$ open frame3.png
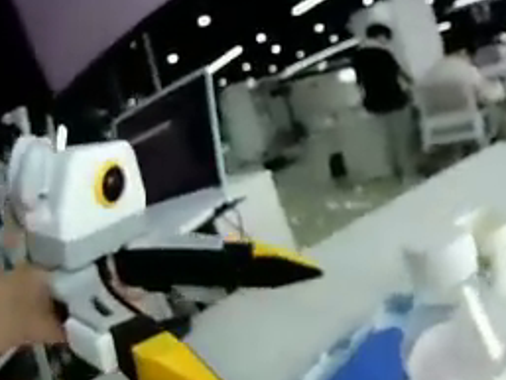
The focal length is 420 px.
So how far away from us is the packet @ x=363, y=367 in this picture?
Somewhere near 34 centimeters.

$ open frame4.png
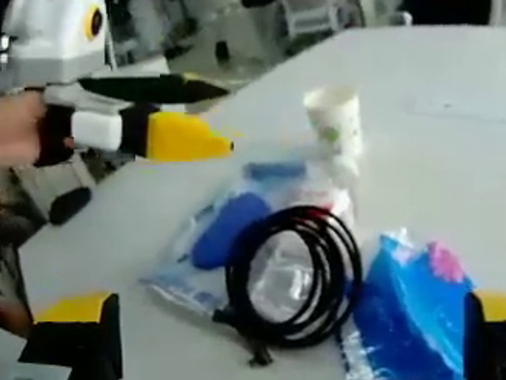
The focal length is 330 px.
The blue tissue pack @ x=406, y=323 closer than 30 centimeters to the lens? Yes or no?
Yes

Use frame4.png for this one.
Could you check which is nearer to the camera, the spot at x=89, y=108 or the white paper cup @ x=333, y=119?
The spot at x=89, y=108 sits closer.

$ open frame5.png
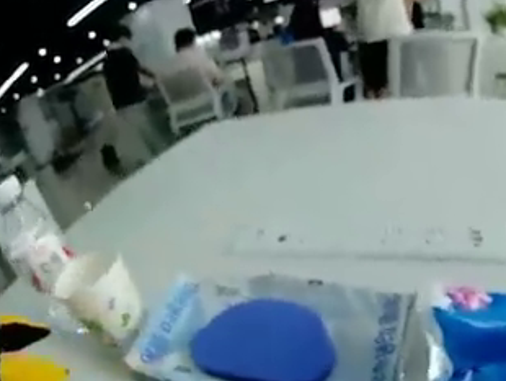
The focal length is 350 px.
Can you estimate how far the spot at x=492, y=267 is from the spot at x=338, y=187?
Close to 23 centimeters.

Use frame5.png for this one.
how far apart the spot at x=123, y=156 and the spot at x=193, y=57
227 centimeters

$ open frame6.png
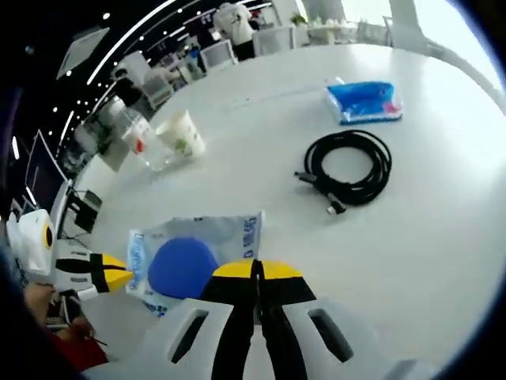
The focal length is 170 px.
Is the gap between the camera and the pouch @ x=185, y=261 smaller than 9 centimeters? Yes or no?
No

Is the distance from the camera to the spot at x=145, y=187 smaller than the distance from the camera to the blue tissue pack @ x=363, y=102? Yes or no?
No

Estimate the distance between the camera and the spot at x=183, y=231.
18 centimeters or so.

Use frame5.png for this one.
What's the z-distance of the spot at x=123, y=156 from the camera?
The spot at x=123, y=156 sits about 453 centimeters away.

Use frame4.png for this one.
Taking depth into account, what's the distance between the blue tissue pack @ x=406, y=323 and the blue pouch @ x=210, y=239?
About 22 centimeters.

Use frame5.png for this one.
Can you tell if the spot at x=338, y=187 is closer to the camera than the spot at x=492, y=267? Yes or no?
No

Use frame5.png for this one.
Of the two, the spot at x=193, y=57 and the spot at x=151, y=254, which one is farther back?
Farther: the spot at x=193, y=57

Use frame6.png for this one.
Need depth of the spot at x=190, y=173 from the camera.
I'd say 27 centimeters.

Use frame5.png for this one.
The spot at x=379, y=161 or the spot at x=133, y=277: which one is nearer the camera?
Looks like the spot at x=133, y=277.

